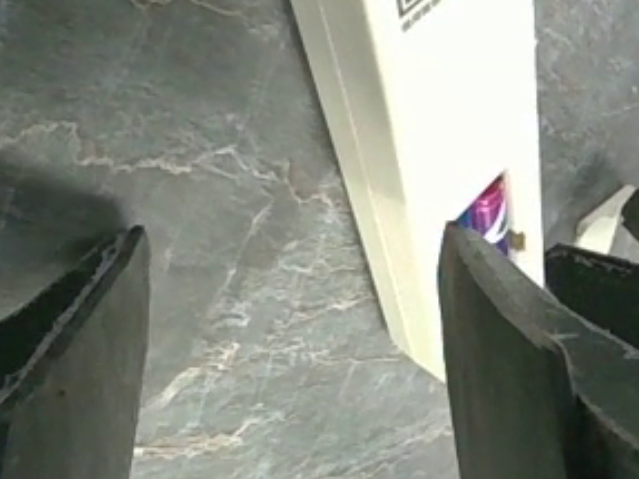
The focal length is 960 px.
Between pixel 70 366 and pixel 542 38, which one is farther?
pixel 542 38

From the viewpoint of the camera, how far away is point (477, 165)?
0.576 ft

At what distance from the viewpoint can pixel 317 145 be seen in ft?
0.568

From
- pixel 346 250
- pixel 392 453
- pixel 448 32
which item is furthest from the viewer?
pixel 392 453

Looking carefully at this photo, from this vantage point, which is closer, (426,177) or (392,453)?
(426,177)

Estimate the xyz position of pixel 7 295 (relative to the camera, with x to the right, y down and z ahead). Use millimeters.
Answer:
(-45, 8, 138)

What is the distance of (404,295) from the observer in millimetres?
202

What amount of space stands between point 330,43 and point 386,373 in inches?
4.84

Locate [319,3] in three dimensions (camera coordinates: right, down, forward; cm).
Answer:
(0.0, -3.4, 13.6)

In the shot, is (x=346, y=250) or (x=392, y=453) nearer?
(x=346, y=250)

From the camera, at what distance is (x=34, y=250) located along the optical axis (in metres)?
0.137

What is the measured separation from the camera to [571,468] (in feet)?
0.253

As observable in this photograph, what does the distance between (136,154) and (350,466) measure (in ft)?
0.480

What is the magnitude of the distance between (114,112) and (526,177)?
9.4 cm

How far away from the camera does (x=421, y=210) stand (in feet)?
0.558

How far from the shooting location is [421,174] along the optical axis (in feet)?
0.532

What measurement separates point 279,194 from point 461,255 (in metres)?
0.050

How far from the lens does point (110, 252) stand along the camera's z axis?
0.131m

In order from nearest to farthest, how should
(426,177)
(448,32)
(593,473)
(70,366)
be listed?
(593,473) → (70,366) → (448,32) → (426,177)

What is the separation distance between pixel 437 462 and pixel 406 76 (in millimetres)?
195

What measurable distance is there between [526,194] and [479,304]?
9.1cm

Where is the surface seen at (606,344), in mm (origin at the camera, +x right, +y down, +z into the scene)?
(29, 10, 100)

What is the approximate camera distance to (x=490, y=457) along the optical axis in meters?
0.109
